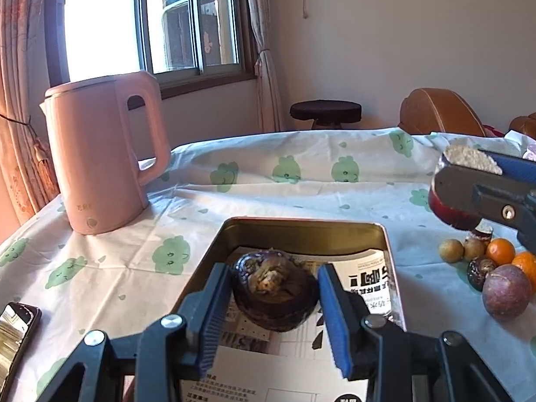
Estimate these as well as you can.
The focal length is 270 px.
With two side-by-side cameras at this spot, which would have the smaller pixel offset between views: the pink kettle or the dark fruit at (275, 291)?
the pink kettle
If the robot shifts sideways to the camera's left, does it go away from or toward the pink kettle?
toward
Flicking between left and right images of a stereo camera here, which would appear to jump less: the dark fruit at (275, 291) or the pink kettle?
the pink kettle
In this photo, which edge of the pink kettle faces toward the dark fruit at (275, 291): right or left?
right
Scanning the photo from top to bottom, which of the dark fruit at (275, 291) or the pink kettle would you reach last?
the dark fruit
